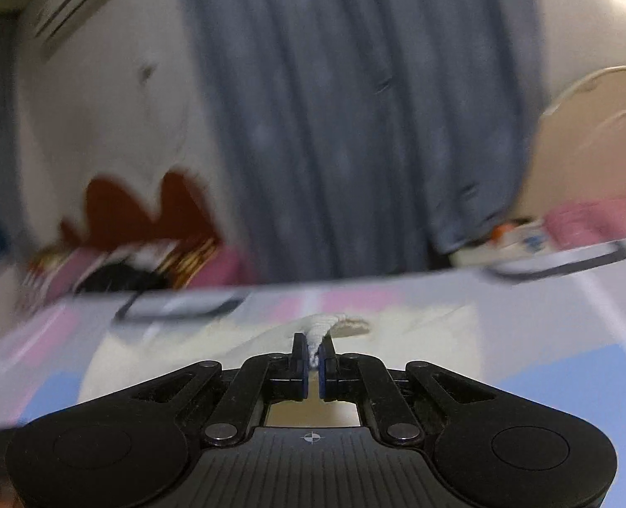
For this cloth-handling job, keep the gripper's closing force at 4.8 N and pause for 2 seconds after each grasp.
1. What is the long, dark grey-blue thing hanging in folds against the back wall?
It is a curtain.
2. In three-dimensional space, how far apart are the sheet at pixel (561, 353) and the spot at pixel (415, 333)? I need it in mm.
144 millimetres
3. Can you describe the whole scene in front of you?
A two-jawed black gripper is holding a piece of off-white cloth above a bed covered in a grey, pink and blue sheet. Behind it are a long grey-blue curtain, a reddish-brown headboard with bedding piled by it on the left, and a cream headboard with something pink on the right. Part of an air conditioner shows high on the wall at the upper left.
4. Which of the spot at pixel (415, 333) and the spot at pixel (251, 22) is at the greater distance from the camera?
the spot at pixel (251, 22)
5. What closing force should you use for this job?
The closing force should be 4.8 N.
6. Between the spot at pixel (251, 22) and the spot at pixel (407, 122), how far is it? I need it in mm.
671 millimetres
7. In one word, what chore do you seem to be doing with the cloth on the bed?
Folding
